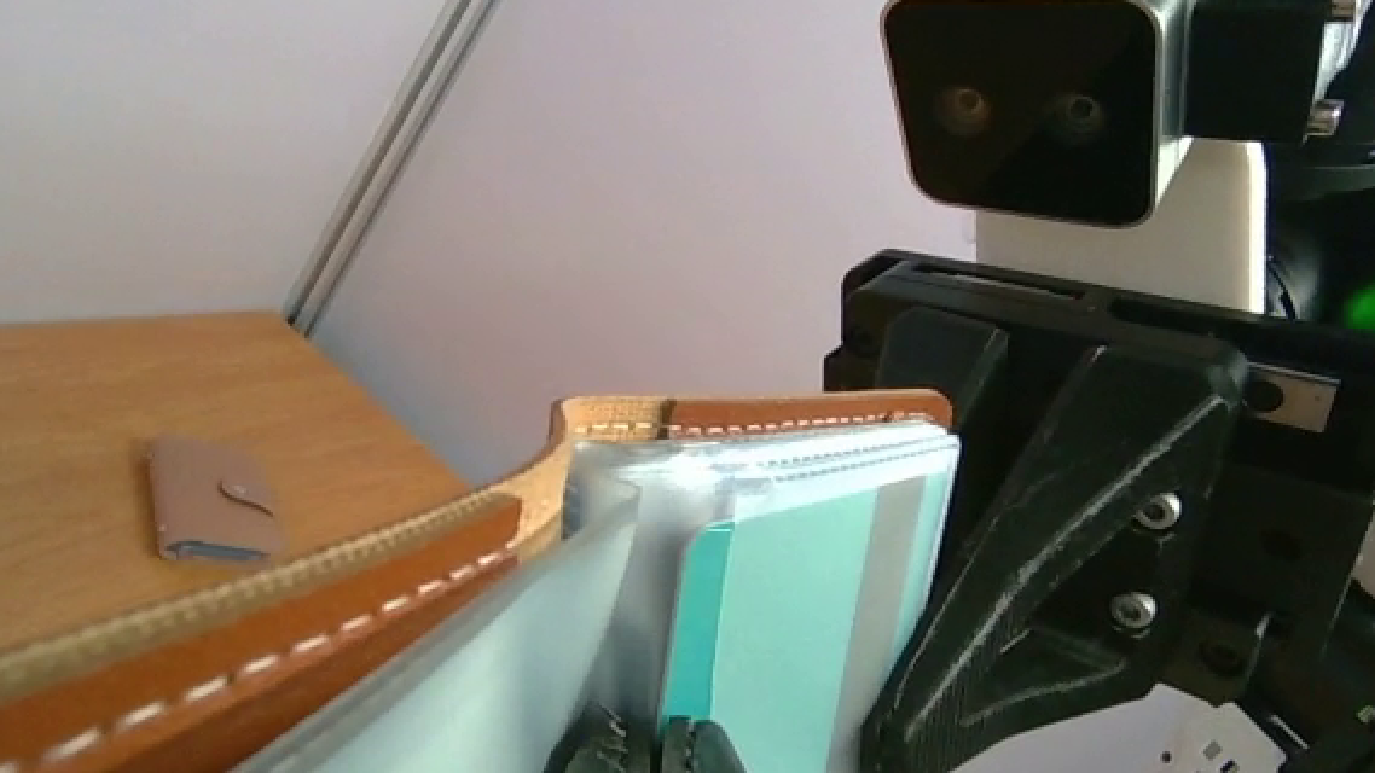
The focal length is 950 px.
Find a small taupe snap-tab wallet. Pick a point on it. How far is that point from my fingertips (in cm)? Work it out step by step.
Where the fingertips would meet: pixel (656, 772), depth ~ 9.5 cm
Small taupe snap-tab wallet: pixel (213, 506), depth ~ 63.4 cm
Forward = object depth - fingertip depth = 63.4 - 9.5 = 53.9 cm
Right of the fingertips ~ -29.4 cm
Down from the fingertips ~ 1.2 cm
Distance = sqrt(forward**2 + right**2 + down**2) = sqrt(53.9**2 + (-29.4)**2 + 1.2**2) = 61.4 cm
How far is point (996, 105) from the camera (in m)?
0.151
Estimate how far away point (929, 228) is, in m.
0.761
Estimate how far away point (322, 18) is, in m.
0.740
